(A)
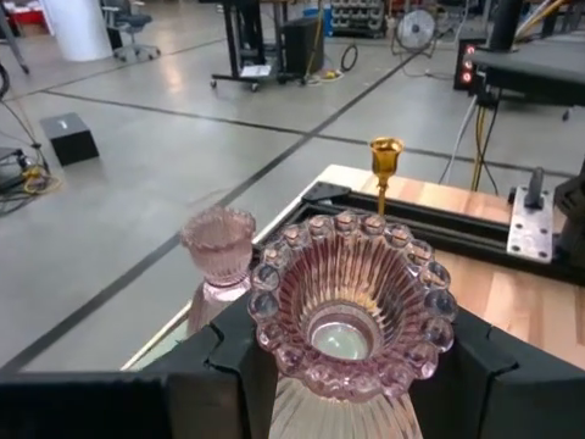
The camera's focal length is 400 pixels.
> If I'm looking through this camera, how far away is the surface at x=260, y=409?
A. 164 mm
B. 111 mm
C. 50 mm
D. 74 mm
D
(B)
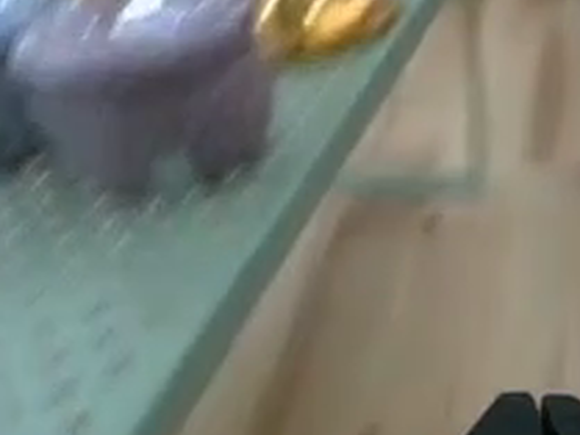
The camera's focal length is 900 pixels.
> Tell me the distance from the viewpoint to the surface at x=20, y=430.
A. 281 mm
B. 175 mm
B
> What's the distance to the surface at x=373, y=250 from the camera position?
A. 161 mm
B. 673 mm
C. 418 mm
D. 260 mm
C
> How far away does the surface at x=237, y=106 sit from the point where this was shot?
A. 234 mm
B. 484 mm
A
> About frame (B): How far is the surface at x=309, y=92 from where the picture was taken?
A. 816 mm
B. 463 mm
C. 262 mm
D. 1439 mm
C
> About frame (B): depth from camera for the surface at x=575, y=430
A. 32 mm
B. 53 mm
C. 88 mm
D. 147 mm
C
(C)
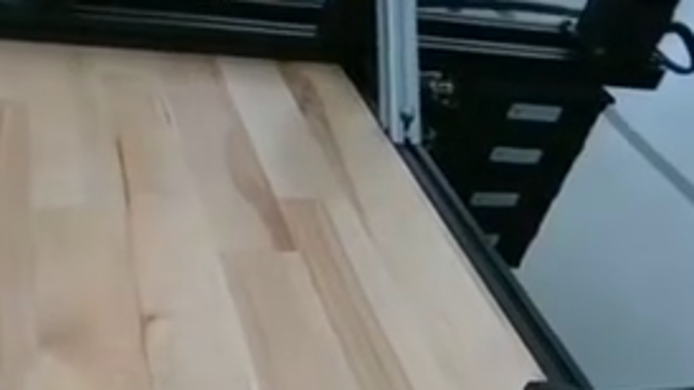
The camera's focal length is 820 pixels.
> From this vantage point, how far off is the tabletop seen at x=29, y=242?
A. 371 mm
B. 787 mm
A
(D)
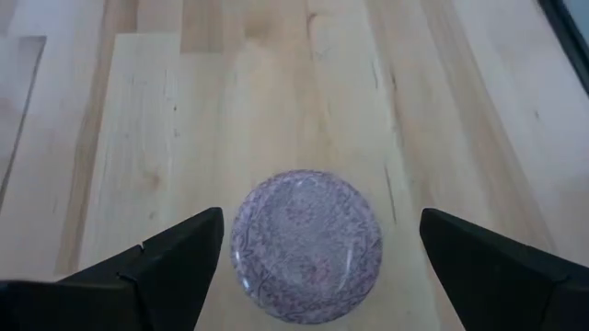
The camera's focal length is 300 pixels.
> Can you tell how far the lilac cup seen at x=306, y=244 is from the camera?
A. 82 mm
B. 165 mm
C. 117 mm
C
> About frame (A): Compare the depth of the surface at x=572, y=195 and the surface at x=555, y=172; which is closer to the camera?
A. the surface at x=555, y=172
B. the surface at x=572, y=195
B
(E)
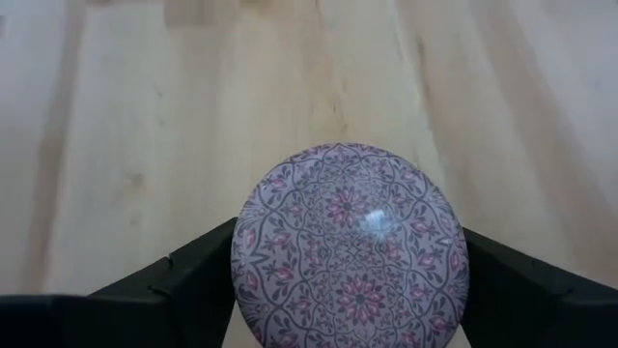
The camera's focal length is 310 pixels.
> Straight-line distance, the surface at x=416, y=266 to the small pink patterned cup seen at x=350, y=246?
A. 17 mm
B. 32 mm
A
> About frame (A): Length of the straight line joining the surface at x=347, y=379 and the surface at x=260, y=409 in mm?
18 mm.
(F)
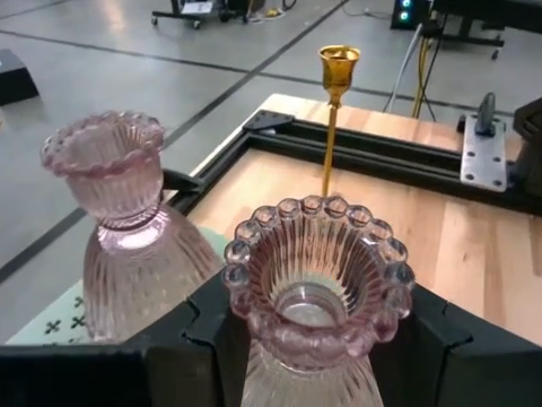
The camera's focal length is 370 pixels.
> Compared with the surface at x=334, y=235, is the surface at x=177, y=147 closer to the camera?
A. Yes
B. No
B
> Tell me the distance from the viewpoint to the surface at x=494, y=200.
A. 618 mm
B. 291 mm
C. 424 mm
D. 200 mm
C
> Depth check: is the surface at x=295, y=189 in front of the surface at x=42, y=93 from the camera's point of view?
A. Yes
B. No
A
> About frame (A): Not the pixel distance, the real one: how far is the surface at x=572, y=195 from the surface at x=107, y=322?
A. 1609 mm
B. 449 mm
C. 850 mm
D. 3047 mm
A
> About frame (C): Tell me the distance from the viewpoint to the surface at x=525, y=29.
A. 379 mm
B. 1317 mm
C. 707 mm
C
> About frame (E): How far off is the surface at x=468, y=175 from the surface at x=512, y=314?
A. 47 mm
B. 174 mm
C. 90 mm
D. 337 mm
C
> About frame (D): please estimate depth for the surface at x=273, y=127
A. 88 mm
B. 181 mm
B
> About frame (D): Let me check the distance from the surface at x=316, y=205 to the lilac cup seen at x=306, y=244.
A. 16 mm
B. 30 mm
A
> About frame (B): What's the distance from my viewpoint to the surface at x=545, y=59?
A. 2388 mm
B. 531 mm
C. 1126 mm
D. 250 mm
B
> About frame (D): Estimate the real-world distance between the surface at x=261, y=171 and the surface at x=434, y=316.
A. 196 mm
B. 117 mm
B
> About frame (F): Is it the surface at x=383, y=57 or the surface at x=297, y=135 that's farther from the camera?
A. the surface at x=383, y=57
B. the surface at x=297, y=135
A
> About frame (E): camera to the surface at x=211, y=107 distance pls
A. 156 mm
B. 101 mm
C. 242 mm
A
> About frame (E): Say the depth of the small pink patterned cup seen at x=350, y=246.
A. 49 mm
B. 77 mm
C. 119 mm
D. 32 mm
B
